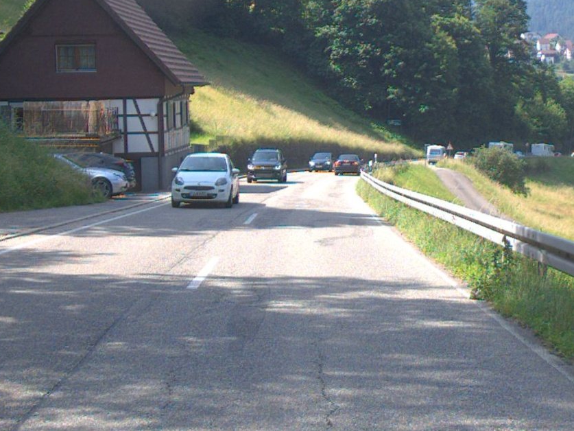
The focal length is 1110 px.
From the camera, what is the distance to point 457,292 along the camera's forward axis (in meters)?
12.7

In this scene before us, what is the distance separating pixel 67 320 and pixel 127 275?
3883mm

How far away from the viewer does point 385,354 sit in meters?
8.80

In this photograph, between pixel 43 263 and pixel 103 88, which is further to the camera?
pixel 103 88

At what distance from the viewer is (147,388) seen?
7504 mm

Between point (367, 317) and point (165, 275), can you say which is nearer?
point (367, 317)

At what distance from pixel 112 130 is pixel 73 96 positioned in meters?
2.43

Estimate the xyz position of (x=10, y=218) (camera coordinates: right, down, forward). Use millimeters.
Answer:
(-6194, 61, 25249)

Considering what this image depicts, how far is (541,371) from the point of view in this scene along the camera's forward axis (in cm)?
812

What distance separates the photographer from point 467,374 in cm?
803

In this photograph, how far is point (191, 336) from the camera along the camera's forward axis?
9554 millimetres

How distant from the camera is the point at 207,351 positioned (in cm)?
888

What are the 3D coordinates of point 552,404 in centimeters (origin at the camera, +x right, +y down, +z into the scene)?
(169, 114, 704)

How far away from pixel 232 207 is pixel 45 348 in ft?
72.8

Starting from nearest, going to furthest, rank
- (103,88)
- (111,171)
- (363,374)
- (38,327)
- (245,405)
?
1. (245,405)
2. (363,374)
3. (38,327)
4. (111,171)
5. (103,88)

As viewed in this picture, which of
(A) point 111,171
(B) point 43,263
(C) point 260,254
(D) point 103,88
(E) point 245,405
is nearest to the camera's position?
(E) point 245,405

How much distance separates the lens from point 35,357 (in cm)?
856

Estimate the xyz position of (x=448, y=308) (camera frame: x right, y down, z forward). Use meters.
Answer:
(1.67, 0.92, 11.41)

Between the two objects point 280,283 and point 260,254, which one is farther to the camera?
point 260,254

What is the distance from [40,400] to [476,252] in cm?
904

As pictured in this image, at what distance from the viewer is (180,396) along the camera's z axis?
287 inches

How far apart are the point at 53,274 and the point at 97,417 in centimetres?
781

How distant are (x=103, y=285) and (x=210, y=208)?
58.0 ft
